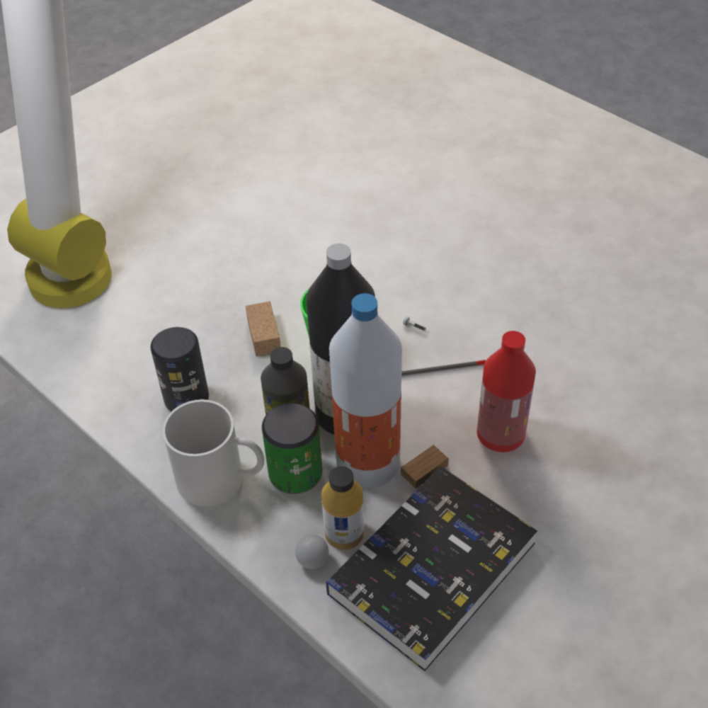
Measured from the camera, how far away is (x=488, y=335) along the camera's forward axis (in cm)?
156.9

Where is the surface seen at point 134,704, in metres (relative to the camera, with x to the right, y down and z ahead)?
(-0.460, 0.732, 2.153)

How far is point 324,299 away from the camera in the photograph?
49.97 inches

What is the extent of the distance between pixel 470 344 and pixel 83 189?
0.76 meters

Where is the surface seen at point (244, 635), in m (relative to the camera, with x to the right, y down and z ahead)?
(-0.239, 0.615, 2.250)

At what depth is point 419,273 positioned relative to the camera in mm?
1663

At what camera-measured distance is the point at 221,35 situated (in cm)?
215.2

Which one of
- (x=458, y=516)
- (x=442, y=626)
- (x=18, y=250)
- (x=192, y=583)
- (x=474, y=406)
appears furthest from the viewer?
(x=192, y=583)

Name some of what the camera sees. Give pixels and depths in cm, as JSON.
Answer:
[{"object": "block", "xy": [423, 466], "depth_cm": 138.9}]

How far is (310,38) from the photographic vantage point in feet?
7.01

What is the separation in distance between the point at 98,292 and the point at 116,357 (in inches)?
5.47

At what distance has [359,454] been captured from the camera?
1.33m

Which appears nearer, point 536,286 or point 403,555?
point 403,555

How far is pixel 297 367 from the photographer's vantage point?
54.23 inches

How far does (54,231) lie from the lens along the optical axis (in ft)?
5.06

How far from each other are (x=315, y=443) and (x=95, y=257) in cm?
52.7

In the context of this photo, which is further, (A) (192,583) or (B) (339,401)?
(A) (192,583)

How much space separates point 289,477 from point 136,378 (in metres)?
0.32
